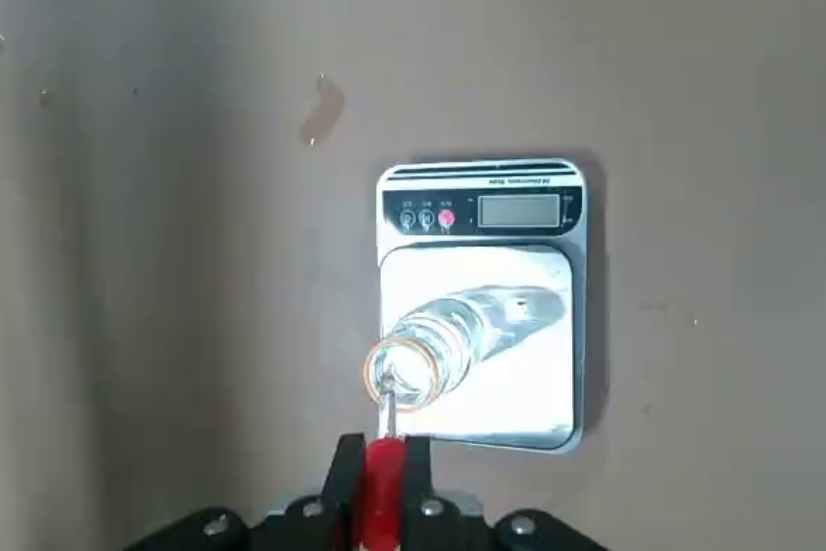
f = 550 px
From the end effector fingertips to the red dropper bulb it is 22mm.
